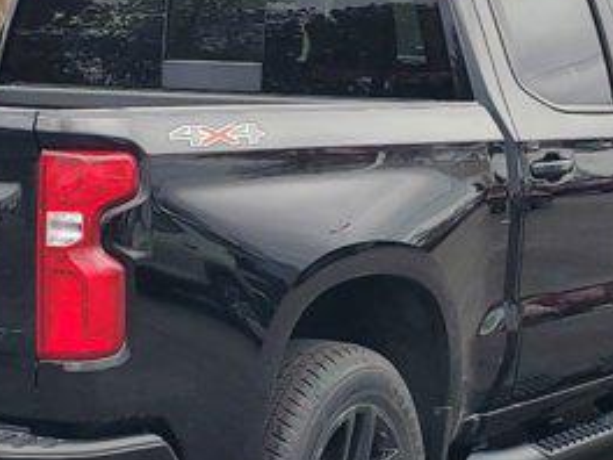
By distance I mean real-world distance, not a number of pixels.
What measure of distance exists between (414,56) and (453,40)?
139mm

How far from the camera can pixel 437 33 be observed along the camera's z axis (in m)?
5.15

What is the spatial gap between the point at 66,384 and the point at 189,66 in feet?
6.71

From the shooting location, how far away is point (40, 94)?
561cm

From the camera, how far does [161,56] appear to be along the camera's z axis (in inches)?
220

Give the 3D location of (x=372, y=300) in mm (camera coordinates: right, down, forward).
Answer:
(176, 190, 4788)

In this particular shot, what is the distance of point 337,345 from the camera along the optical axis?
4.46 meters

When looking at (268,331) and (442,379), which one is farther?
(442,379)

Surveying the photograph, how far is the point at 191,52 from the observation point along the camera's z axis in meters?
5.53

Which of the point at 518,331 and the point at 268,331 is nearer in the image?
the point at 268,331

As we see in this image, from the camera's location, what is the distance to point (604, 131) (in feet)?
18.2

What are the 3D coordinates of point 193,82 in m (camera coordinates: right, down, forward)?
(-0.35, -0.46, 5.53)

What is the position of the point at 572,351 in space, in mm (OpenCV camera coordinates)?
(807, 372, 5481)

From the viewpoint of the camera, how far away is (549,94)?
540 cm

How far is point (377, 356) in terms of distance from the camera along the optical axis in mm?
4521

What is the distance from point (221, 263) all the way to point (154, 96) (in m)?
1.38

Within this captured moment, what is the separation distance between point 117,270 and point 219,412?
47 centimetres

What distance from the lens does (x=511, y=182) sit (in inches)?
199

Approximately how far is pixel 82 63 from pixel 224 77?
561 mm

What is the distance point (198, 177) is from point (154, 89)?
5.71 feet
